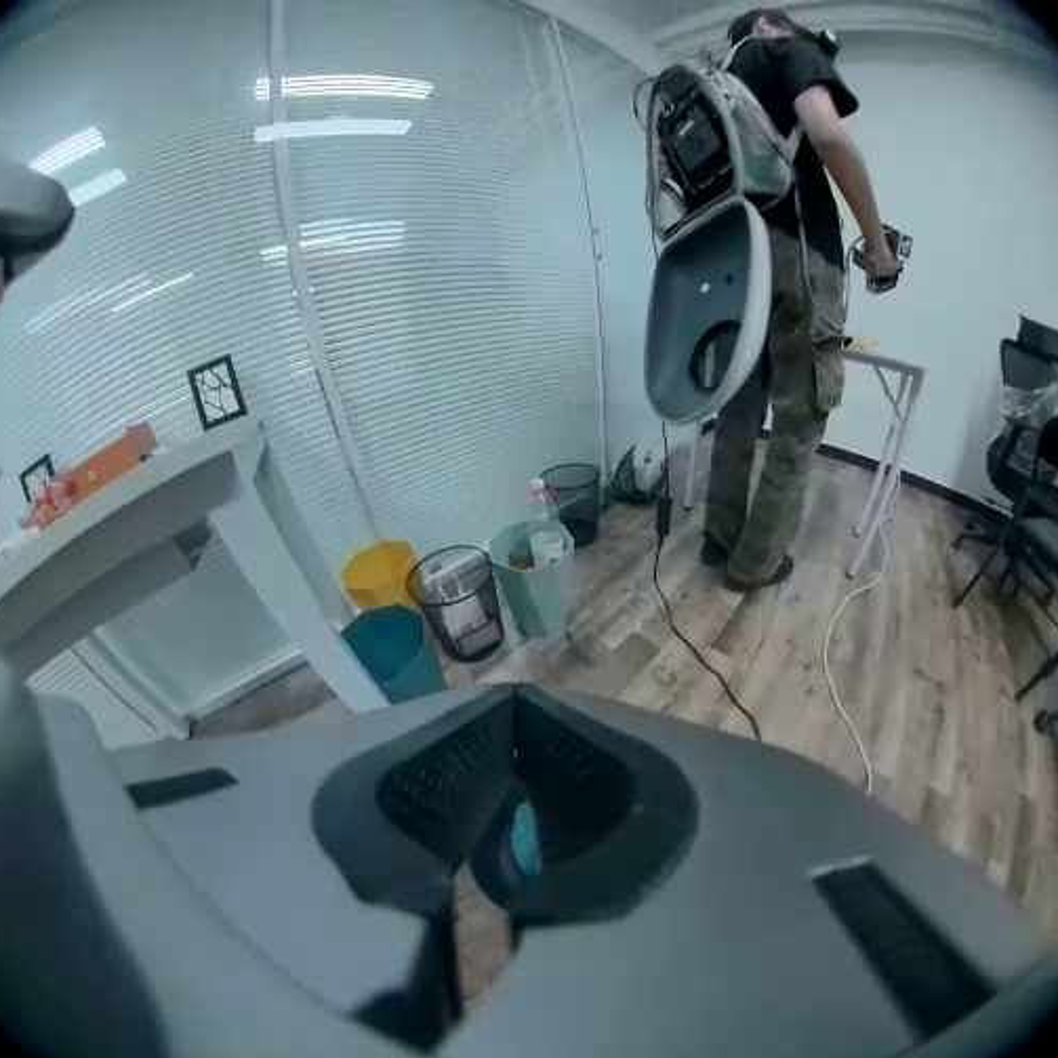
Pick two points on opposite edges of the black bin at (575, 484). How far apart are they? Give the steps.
Actual size ≈ 31.4 cm
Edges: (566, 465), (597, 536)
Size in the image = √((597 − 566)² + (536 − 465)²) = 77 px
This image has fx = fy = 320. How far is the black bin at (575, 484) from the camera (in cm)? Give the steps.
Depth = focal length × actual size / size in the image = 320 × 31.4 / 77 = 130.5 cm
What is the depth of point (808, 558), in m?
0.95
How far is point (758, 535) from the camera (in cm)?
77.2
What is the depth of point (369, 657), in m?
0.67
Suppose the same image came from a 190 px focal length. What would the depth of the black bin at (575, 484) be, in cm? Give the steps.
Depth = focal length × actual size / size in the image = 190 × 31.4 / 77 = 77.5 cm
